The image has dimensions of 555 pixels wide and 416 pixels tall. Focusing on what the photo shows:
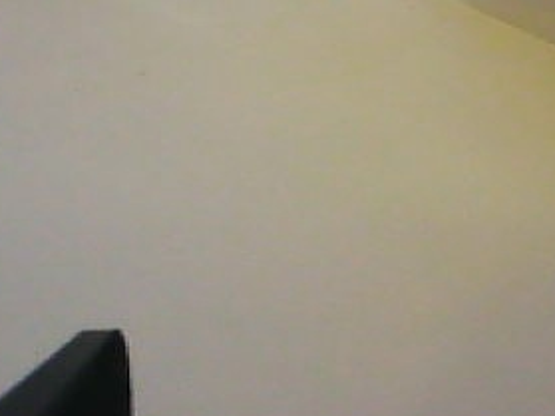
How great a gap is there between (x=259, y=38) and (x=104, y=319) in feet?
0.694

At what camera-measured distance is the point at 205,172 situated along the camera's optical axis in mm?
325

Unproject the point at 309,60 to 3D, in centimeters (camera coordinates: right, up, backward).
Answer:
(1.4, 6.6, -43.6)

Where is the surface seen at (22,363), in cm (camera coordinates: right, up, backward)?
(-6.0, -3.7, -24.7)

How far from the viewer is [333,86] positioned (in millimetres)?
423

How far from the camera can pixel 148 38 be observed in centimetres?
39.4

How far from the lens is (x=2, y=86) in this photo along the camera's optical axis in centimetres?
32.9

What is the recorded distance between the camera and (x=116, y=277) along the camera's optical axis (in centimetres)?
26.4

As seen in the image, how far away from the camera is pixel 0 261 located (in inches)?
10.01

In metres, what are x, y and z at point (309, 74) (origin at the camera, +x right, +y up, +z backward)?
(0.014, 0.058, -0.423)

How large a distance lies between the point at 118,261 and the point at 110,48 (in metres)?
0.131

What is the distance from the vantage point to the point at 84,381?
10.5 cm

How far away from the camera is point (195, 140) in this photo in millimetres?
342

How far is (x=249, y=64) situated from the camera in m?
0.410
